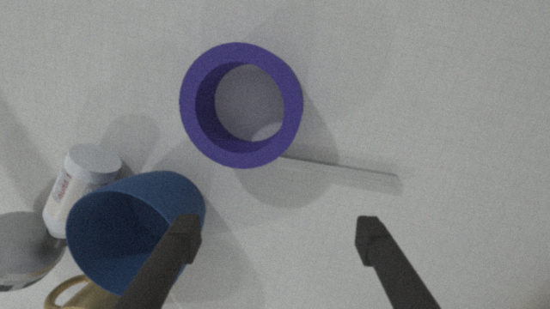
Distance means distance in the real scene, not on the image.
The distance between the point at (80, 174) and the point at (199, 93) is 14.9 cm.
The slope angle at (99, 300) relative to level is 89 degrees.
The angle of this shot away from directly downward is 18 degrees.
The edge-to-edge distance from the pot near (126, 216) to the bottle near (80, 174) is 1.2 cm.
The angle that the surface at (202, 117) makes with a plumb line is 0 degrees.
